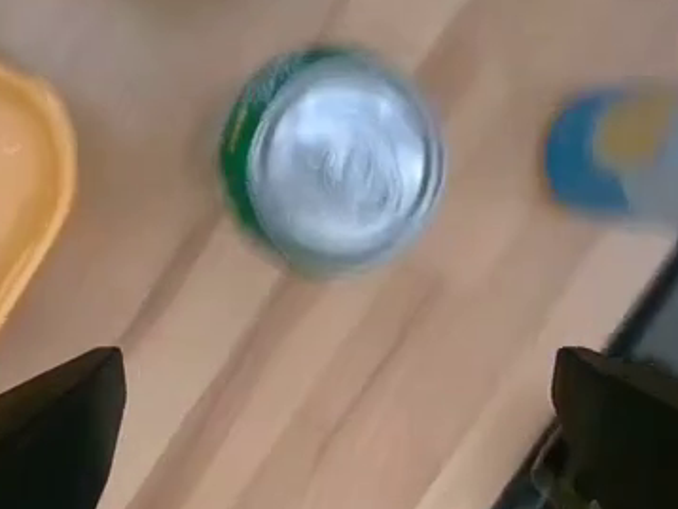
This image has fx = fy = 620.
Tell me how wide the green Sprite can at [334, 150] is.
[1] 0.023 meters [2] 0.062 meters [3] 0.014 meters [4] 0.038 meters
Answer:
2
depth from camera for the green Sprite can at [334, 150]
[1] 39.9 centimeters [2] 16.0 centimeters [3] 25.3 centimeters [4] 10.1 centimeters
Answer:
2
